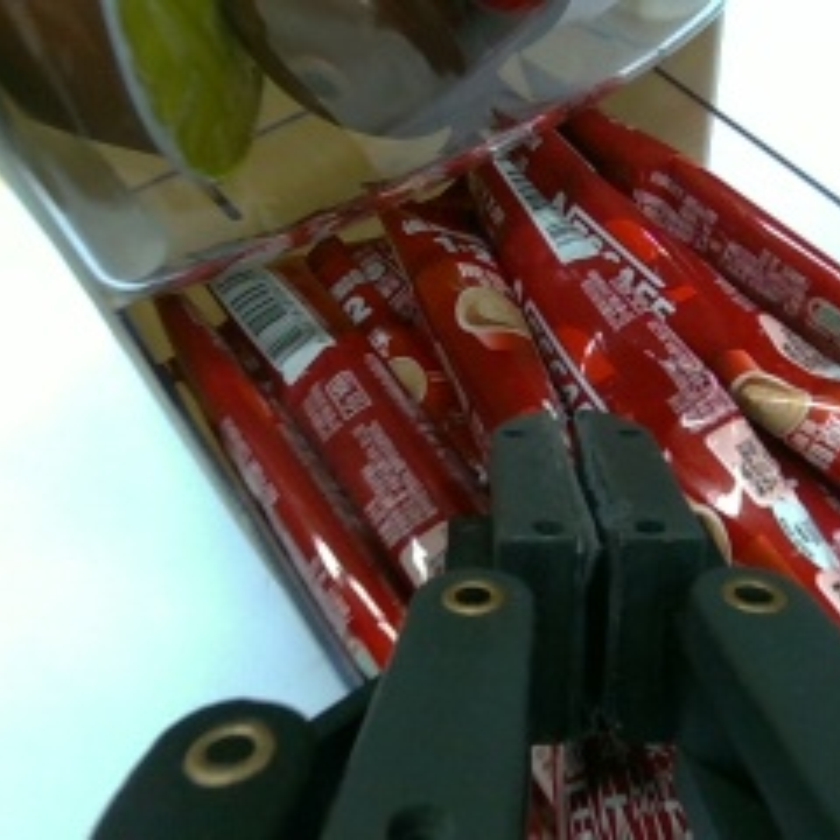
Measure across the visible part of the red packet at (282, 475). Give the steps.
Real span ≈ 1.2 cm
Edge pixels: (251, 496), (313, 456)
Span in the image = sqrt((313 - 251)^2 + (496 - 456)^2) = 74 px
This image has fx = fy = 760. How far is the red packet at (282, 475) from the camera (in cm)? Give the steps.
Depth = focal length * real span / span in the image = 760 * 1.2 / 74 = 12.3 cm
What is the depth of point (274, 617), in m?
0.19
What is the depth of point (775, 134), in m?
0.30
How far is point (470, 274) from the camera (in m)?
0.15
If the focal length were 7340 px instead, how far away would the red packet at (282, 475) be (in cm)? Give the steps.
Depth = focal length * real span / span in the image = 7340 * 1.2 / 74 = 119.0 cm
